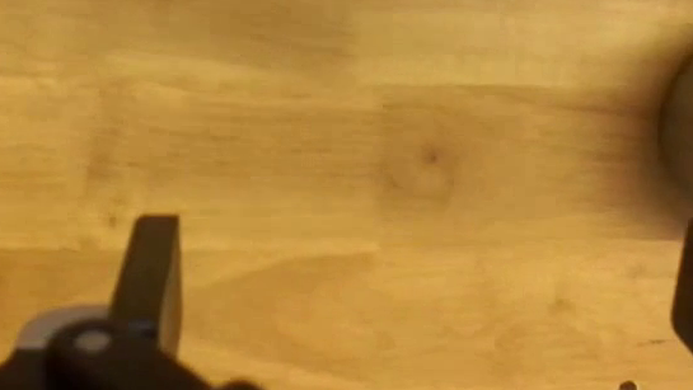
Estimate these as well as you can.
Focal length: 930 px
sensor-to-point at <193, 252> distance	41.4 centimetres
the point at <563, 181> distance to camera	42.2 centimetres
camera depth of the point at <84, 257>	40.8 centimetres
